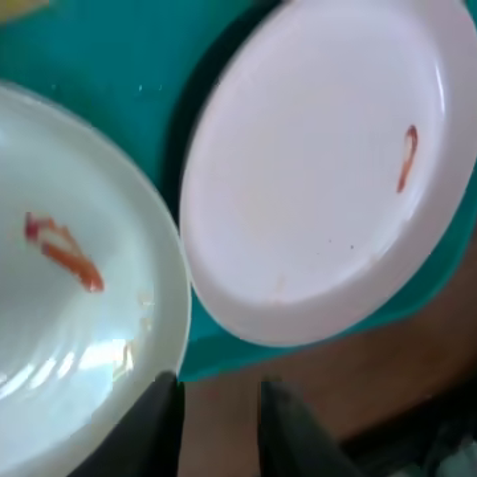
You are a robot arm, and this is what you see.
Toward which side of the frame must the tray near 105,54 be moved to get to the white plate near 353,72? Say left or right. right
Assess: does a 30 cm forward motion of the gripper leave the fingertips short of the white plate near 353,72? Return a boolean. false
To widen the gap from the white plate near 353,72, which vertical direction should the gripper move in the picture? down
